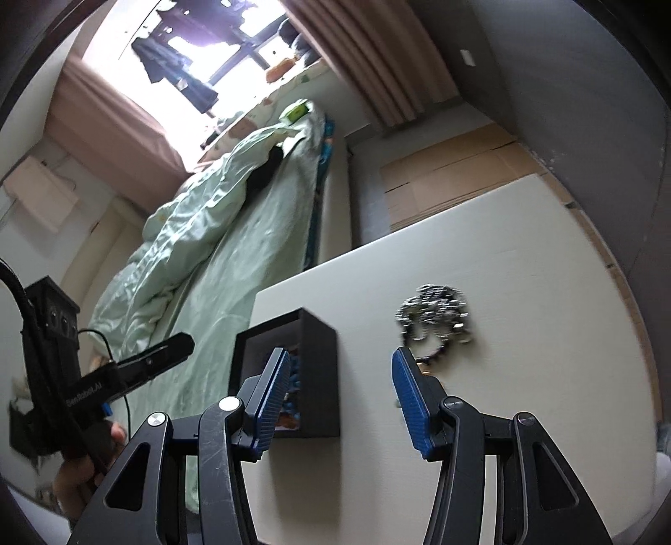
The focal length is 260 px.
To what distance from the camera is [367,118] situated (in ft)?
4.220

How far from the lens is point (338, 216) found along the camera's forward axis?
33.79 inches

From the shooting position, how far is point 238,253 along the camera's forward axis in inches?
21.79

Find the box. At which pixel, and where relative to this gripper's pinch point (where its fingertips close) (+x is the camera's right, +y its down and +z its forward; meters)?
[319, 369], offset (-0.019, 0.035, 0.094)

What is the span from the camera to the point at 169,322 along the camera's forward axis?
0.606 m

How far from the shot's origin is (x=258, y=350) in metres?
0.286

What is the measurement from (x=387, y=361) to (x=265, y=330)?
0.429ft

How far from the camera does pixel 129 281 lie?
1002 mm

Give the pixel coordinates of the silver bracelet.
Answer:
(434, 317)

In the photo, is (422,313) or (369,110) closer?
(422,313)

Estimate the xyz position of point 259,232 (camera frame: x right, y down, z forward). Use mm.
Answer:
(-179, -128, 554)

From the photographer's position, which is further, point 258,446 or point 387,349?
point 387,349

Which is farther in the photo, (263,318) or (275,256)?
(275,256)

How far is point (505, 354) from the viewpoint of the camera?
163mm

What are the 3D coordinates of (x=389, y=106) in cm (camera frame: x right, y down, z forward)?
(28.5, -102.9, 117.4)

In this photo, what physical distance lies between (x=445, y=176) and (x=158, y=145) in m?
1.834

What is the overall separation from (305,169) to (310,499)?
2.720 feet

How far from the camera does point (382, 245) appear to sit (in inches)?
11.81

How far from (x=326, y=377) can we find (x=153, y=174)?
2.170 m
